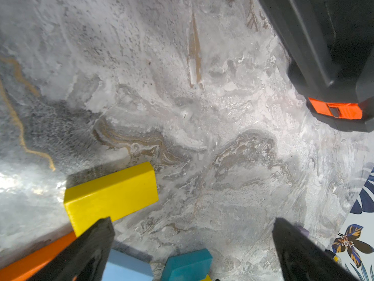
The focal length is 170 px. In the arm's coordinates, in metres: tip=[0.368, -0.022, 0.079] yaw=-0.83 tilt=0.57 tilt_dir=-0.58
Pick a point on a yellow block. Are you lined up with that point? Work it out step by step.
Yellow block: at (110, 196)
Going straight down, the gripper lands at: (158, 179)
Error right in the image: about -0.036 m
Error up in the image: about -0.001 m
Image right, in the arm's axes = (cos(yaw), sin(yaw)) = (cos(-0.83), sin(-0.83)) = (0.675, -0.738)
Image up, in the arm's axes = (-sin(yaw), cos(yaw)) = (0.738, 0.675)
Move = error right * image right + error up * image up = -0.036 * (0.675, -0.738) + (-0.001) * (0.738, 0.675) = (-0.025, 0.026) m
Target = tip + move = (0.368, -0.022) + (-0.025, 0.026) = (0.343, 0.004) m
Length of the move = sqrt((-0.025)^2 + 0.026^2) = 0.036 m
Lined up (within 0.02 m)? 0.036 >= 0.02, so no
